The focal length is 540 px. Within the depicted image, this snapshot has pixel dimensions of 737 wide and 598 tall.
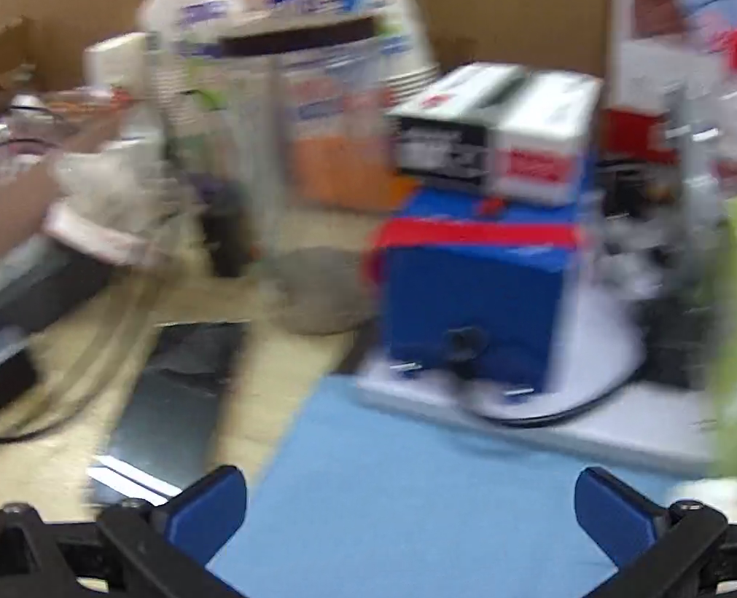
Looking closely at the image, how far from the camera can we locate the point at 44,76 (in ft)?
2.09

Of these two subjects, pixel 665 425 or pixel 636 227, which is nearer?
pixel 665 425

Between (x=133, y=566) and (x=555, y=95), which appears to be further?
(x=555, y=95)

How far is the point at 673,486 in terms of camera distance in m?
0.23

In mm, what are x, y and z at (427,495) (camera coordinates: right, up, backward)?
(28, -97, -254)

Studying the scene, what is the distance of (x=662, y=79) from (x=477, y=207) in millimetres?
246

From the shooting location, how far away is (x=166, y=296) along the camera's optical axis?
1.390 feet

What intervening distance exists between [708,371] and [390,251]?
0.646 ft

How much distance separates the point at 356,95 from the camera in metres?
0.29

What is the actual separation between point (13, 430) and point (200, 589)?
1.127ft

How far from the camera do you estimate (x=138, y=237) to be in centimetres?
39.2

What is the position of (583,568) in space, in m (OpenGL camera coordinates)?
(0.096, -0.122, -0.211)

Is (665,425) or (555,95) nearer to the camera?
(665,425)

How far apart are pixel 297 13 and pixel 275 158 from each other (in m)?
0.18

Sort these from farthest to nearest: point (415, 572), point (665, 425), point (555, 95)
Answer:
1. point (555, 95)
2. point (665, 425)
3. point (415, 572)

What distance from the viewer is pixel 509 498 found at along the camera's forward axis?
247mm

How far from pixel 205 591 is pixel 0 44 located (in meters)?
0.79

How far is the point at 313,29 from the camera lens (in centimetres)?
25.4

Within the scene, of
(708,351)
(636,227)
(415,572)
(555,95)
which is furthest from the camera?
(636,227)

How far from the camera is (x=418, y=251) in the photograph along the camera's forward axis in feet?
0.85

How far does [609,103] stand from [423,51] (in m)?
0.17

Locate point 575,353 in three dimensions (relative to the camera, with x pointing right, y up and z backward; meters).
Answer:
(0.121, -0.031, -0.301)

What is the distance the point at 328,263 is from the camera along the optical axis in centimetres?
33.7
